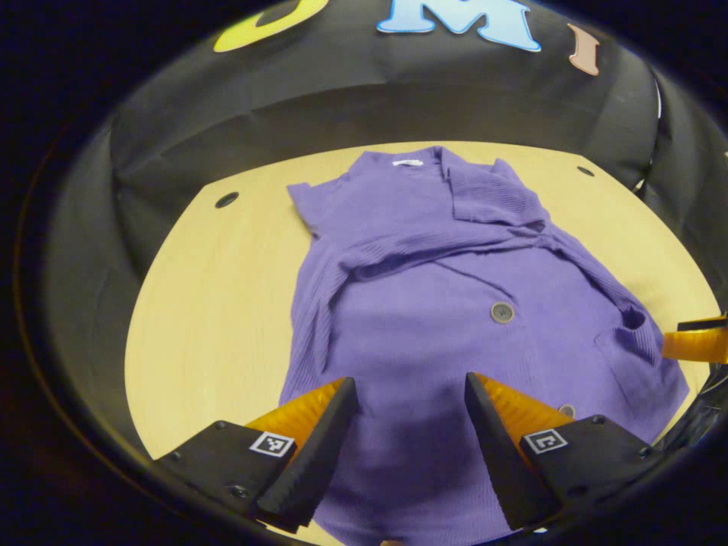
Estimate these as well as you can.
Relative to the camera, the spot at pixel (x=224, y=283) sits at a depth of 269 mm.
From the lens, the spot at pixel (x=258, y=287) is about 256 mm away.
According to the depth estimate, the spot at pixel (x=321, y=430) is 85 mm from the camera.
